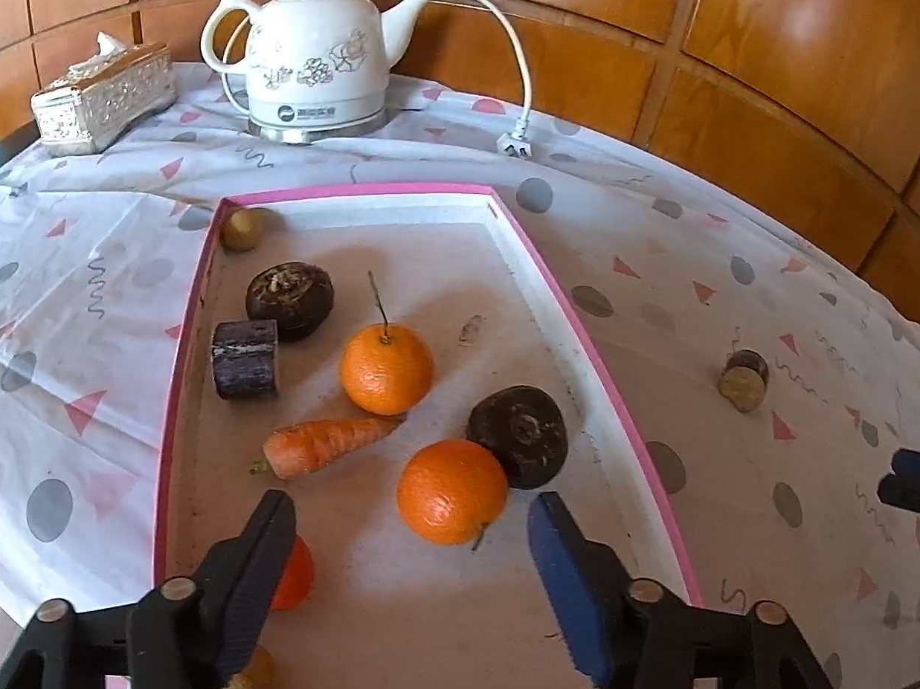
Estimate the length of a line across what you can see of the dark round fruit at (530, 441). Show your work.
True size ≈ 4.3 cm
Opposite edges: (490, 395), (558, 473)
Size in the image = √((558 − 490)² + (473 − 395)²) = 103 px
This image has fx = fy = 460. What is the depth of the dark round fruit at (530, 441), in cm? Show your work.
Depth = focal length × true size / size in the image = 460 × 4.3 / 103 = 19.2 cm
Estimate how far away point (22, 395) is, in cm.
19.1
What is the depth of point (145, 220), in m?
0.30
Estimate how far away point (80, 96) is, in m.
0.34
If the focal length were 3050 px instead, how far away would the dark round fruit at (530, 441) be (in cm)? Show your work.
Depth = focal length × true size / size in the image = 3050 × 4.3 / 103 = 127.3 cm
